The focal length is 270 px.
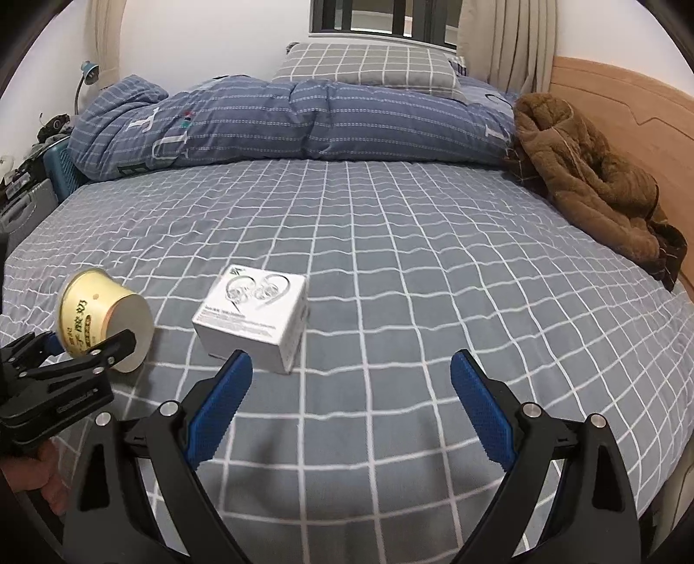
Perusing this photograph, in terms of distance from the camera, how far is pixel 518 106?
542 millimetres

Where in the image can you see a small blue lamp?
[89, 72]

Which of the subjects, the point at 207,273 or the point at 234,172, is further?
the point at 234,172

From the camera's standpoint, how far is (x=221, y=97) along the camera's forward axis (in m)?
0.522

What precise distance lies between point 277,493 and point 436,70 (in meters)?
0.960

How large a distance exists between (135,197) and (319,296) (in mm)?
601

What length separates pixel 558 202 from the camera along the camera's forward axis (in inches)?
19.51

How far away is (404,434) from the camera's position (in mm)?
156

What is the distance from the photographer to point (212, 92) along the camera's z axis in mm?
527

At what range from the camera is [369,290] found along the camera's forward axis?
259mm

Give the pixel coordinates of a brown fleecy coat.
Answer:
(594, 182)

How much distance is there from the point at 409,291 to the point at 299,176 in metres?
0.406

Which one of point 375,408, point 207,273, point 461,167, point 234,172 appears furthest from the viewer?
point 461,167

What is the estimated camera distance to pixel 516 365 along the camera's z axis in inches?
7.71

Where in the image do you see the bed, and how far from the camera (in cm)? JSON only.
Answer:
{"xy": [391, 226], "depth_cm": 36.7}

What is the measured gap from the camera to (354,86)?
1.876 ft

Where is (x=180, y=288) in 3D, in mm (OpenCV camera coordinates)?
(-186, 6, 244)

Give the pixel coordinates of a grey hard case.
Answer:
[26,208]

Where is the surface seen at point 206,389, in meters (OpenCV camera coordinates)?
(-0.052, 0.038, 0.079)

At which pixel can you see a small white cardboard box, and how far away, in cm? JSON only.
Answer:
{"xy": [256, 317], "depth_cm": 17.5}

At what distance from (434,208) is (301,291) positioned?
12.63 inches

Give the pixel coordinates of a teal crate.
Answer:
(61, 167)

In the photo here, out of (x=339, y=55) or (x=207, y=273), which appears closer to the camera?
(x=207, y=273)
